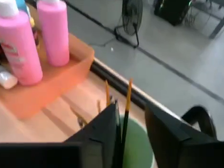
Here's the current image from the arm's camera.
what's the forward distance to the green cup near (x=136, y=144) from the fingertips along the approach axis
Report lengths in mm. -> It's 52 mm.
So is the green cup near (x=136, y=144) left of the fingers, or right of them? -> Right for the green cup near (x=136, y=144).
